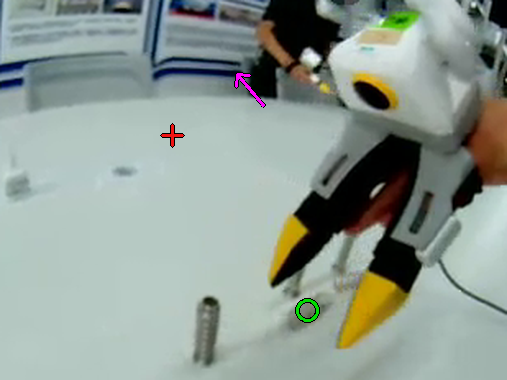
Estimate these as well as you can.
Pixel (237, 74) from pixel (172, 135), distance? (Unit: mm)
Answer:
2099
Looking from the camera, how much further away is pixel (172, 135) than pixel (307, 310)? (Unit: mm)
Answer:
432
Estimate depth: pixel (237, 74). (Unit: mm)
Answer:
2657
